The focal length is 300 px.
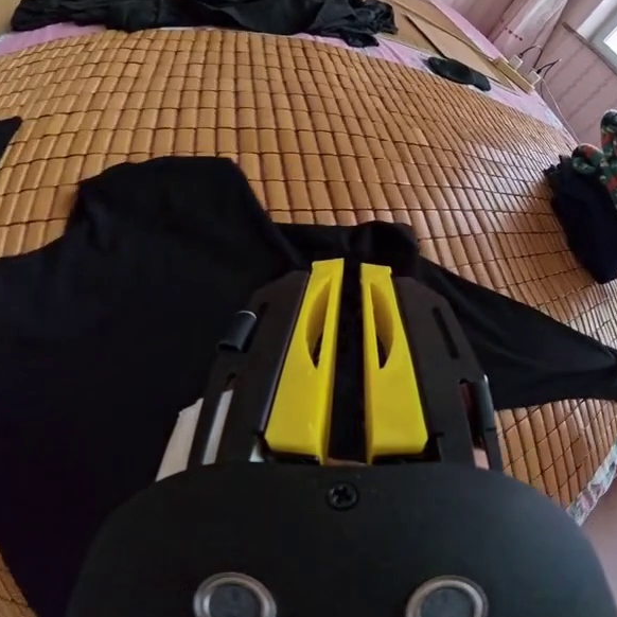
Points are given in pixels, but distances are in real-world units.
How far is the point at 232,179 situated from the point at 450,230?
31.5 centimetres

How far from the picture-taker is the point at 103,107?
31.3cm

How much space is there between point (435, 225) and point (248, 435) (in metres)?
0.413

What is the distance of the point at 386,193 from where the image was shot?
0.392m

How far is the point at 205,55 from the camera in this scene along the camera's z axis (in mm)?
399

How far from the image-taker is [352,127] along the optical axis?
0.419m

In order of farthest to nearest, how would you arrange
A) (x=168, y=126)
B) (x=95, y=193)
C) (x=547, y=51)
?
(x=547, y=51), (x=168, y=126), (x=95, y=193)

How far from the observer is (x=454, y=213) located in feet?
1.367

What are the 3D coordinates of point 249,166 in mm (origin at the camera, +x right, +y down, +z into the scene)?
(-78, -174, 345)

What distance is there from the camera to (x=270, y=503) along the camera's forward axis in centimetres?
5.2

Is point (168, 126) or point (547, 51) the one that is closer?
point (168, 126)

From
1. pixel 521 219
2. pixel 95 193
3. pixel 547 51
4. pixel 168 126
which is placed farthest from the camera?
pixel 547 51

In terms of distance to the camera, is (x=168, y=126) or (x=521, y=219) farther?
(x=521, y=219)

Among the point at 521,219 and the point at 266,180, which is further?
the point at 521,219

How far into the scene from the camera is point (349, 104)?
439 mm

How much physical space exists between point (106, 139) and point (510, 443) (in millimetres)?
654

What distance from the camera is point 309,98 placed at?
418mm

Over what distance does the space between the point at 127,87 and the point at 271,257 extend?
37.4 centimetres

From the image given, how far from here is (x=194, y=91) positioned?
1.188 ft

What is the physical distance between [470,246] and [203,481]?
0.458 m

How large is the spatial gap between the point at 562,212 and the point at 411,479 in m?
0.771

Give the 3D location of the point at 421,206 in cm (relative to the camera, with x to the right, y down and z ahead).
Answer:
(16.7, -15.0, 40.3)

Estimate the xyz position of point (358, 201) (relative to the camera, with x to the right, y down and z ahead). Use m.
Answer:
(0.065, -0.140, 0.373)
